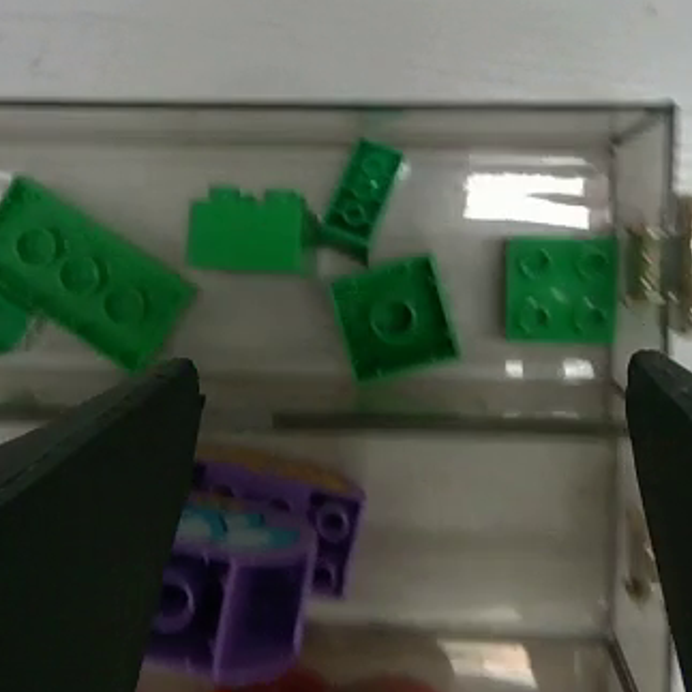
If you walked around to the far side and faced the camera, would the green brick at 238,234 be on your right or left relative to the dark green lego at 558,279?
Right.
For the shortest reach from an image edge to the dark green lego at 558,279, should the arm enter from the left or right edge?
Right.
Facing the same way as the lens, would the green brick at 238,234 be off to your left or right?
Left.
